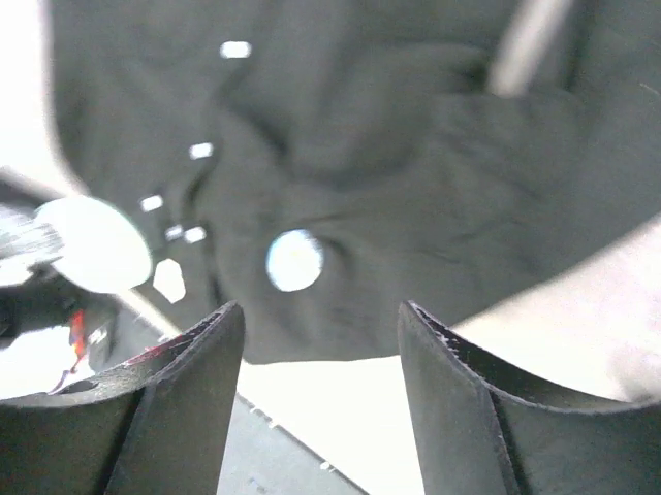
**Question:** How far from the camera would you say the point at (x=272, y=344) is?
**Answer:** Roughly 28.8 cm.

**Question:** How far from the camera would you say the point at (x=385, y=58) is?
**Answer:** Roughly 22.4 cm.

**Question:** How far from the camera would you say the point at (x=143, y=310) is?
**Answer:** Roughly 40.9 cm.

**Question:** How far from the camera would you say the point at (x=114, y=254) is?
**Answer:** Roughly 15.3 cm.

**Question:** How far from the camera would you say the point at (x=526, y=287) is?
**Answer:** Roughly 20.4 cm.

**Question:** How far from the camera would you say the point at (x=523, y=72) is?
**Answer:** Roughly 20.1 cm.

